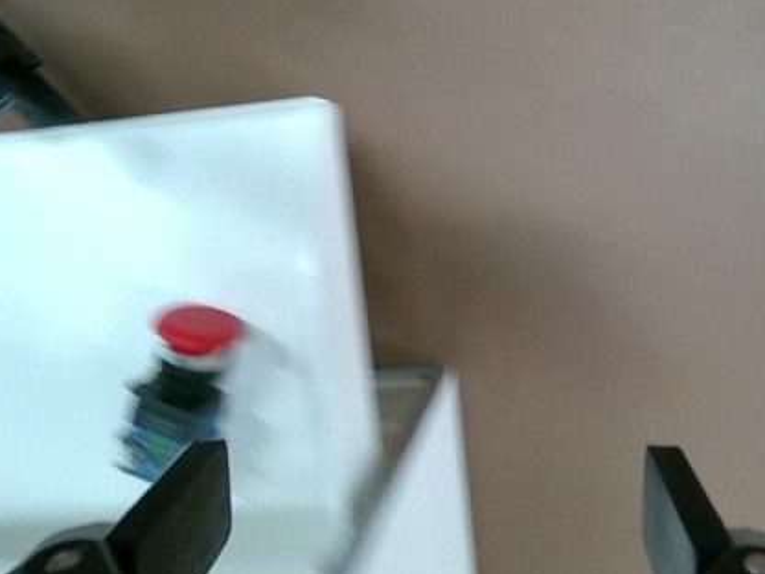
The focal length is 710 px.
Operator: Measuring the gap starting at the gripper and ending at the button at (194, 341), which direction would the ruler point, from the camera's view, right or left?
Robot: left
Operator: To get the button at (194, 341) farther from the gripper, should someone slide it right or left in the camera image?
Robot: left
